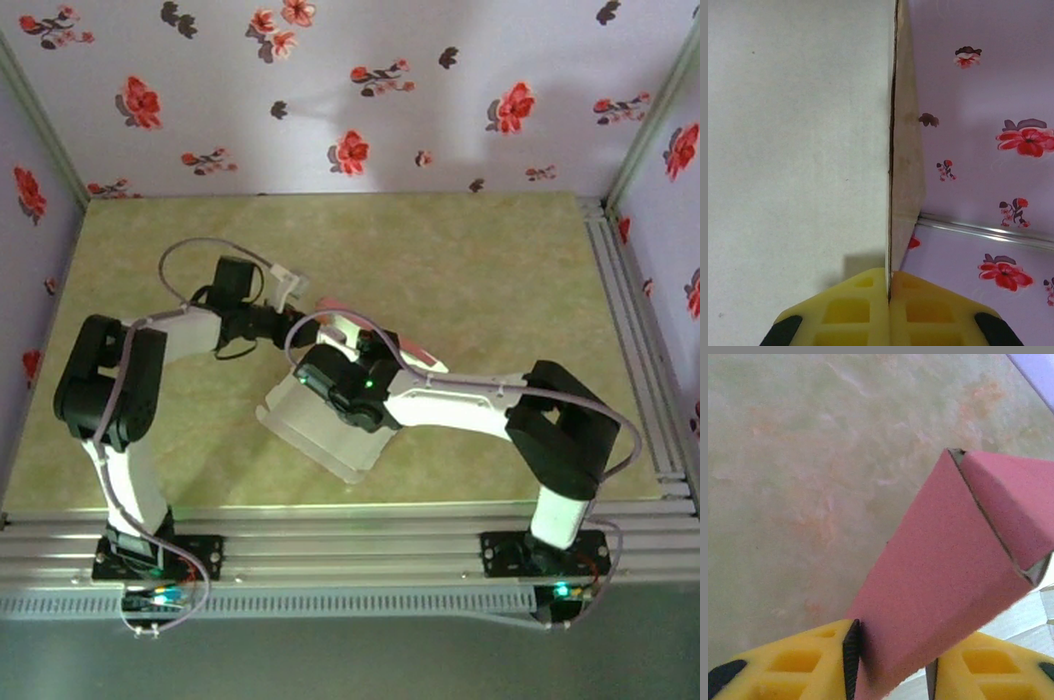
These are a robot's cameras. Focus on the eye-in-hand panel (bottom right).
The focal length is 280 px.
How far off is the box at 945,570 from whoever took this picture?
approximately 6.2 cm

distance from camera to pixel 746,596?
approximately 13.9 cm

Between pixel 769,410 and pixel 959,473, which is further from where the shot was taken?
pixel 769,410

